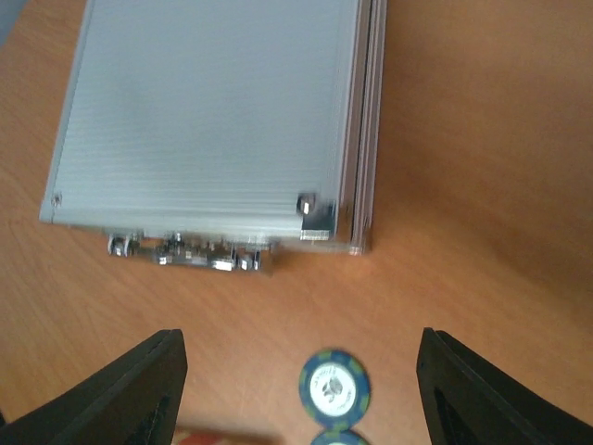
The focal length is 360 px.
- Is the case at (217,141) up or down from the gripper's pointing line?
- Up.
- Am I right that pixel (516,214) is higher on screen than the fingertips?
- Yes.
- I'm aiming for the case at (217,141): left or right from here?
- Left.
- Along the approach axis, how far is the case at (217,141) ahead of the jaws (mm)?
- 110 mm.
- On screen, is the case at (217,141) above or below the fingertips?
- Above.
